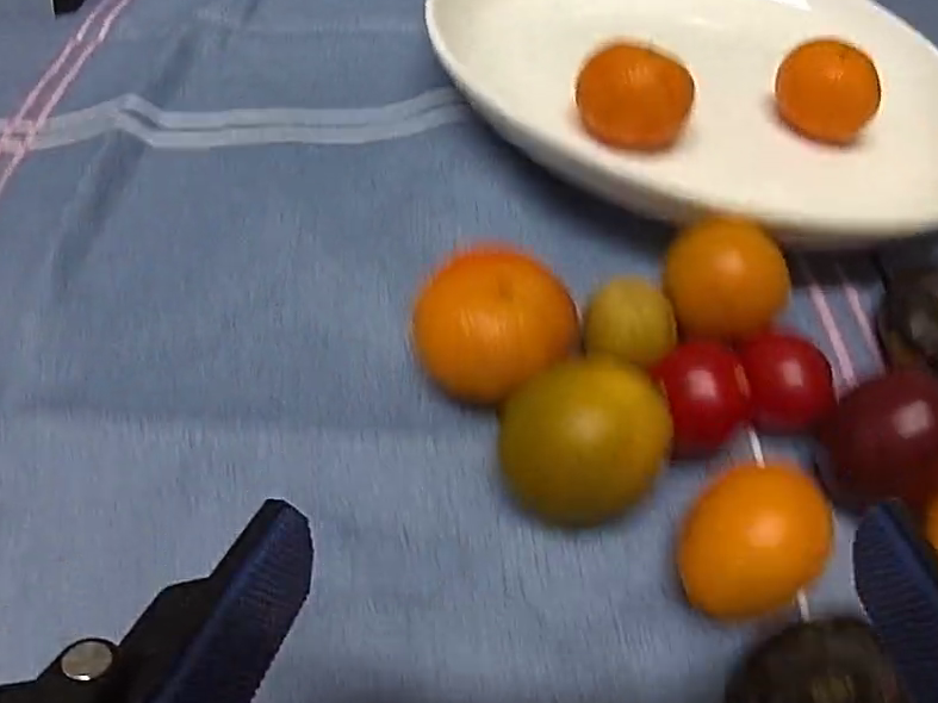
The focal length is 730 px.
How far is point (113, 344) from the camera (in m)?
0.19
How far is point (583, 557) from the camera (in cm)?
17.1
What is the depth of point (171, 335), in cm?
19.4
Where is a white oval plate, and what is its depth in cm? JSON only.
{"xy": [515, 16], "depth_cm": 32.2}
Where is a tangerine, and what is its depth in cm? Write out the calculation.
Position in the image: (634, 91)
Opposite edges: (577, 78), (688, 115)
Apparent span = √((688 - 577)² + (115 - 78)²) = 117 px
Actual span ≈ 4.2 cm
Depth = focal length × actual span / apparent span = 730 × 4.2 / 117 = 26.2 cm
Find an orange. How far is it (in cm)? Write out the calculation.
Position in the image: (495, 317)
Opposite edges: (422, 365), (554, 276)
Apparent span = √((554 - 422)² + (365 - 276)²) = 159 px
Actual span ≈ 4.1 cm
Depth = focal length × actual span / apparent span = 730 × 4.1 / 159 = 18.8 cm
